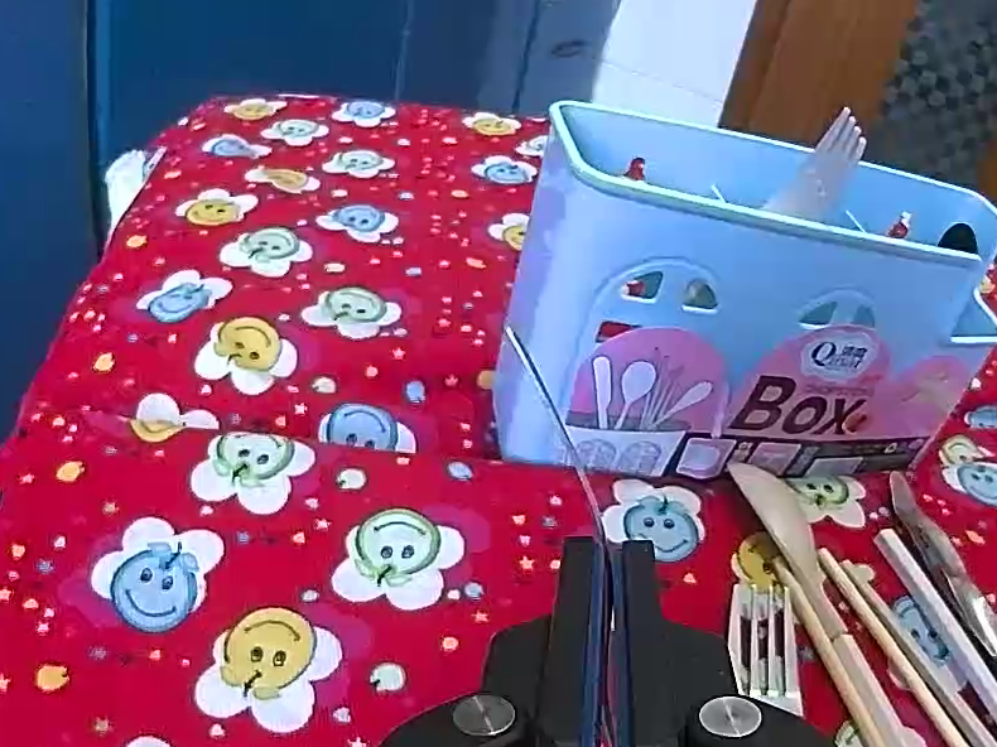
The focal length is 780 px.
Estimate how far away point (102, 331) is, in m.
0.26
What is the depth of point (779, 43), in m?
1.43
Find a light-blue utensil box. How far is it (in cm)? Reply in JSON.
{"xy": [692, 328], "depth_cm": 24.0}
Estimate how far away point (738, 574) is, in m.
0.24
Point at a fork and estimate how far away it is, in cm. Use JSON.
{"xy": [761, 618], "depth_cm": 23.0}
